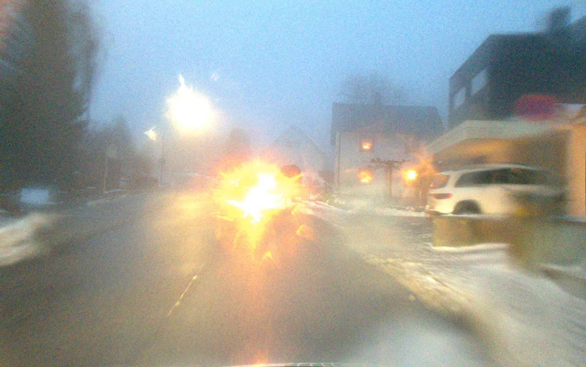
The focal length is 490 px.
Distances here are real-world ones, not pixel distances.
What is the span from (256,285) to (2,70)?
13.3 meters

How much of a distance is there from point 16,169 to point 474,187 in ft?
80.1

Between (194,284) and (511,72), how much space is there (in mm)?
12378

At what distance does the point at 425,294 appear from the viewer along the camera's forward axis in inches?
268

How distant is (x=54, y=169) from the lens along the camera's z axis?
91.9 feet

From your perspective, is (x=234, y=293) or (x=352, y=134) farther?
(x=352, y=134)

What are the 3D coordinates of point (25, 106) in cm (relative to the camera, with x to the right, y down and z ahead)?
(-999, -259, 1811)

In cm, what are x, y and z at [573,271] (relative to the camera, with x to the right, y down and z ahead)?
(385, 121, 689)

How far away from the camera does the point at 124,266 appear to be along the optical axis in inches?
349

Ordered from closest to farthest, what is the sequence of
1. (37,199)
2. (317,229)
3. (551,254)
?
(551,254), (317,229), (37,199)

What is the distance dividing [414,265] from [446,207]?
4261 millimetres

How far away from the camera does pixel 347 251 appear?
11.0m

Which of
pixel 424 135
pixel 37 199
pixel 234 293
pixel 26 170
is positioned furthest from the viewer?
pixel 424 135

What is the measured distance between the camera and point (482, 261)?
382 inches

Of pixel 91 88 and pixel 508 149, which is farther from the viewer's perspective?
pixel 91 88

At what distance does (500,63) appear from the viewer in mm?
15396

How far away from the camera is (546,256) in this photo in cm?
781

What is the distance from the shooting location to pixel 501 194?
40.2 ft

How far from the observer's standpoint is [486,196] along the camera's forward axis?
12.3 meters

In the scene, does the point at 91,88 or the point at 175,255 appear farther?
the point at 91,88

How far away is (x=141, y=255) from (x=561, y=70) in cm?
1328

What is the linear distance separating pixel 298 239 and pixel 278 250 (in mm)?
2088

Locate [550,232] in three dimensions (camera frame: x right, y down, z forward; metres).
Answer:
(4.02, 0.79, 7.83)
